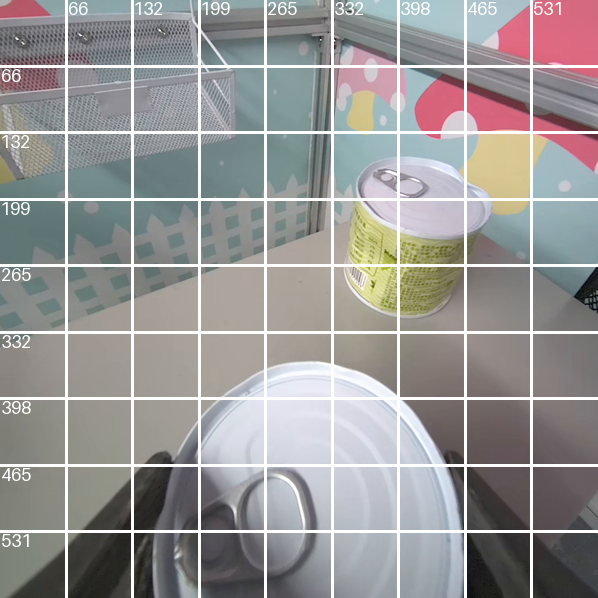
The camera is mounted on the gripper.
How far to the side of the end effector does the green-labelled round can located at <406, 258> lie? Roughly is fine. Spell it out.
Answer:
right six centimetres
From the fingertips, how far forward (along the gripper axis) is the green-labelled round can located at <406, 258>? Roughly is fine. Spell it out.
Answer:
ten centimetres
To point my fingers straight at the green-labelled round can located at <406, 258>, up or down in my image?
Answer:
up
